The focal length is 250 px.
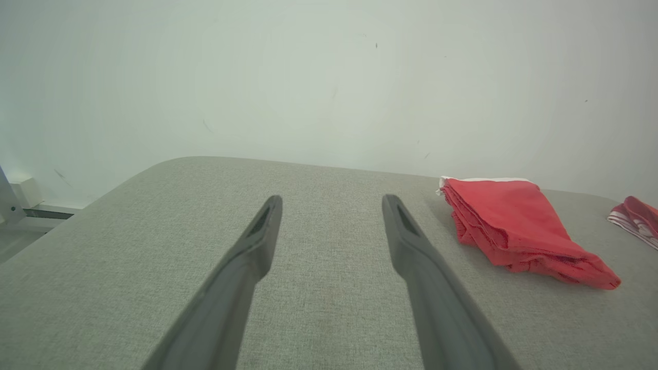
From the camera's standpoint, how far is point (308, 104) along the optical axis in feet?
2.021

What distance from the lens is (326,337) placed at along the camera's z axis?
0.665ft

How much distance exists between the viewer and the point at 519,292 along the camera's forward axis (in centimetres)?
25.4

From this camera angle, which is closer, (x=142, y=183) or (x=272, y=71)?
(x=142, y=183)

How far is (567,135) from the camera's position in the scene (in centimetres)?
65.3

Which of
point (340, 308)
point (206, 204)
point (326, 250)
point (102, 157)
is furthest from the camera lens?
point (102, 157)

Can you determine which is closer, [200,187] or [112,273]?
[112,273]

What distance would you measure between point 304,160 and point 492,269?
1.668ft

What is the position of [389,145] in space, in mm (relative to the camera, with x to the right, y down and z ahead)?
(160, -132, 666)

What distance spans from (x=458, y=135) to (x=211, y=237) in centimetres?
63.9

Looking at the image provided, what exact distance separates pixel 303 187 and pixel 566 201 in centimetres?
50.8

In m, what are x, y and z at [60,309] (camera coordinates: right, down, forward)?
(-0.232, 0.099, 0.198)

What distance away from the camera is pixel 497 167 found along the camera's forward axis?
693 mm

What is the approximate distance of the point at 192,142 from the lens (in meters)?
0.653

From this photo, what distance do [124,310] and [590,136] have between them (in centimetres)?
103.8

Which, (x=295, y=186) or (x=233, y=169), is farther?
(x=233, y=169)

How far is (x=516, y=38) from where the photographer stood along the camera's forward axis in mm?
552

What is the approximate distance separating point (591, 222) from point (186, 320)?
1.882ft

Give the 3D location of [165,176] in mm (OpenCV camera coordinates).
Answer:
(-283, -32, 420)

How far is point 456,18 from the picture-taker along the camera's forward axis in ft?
1.754

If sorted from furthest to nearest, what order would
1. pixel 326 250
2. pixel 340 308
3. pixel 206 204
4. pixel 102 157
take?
1. pixel 102 157
2. pixel 206 204
3. pixel 326 250
4. pixel 340 308

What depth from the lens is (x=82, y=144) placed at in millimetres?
649
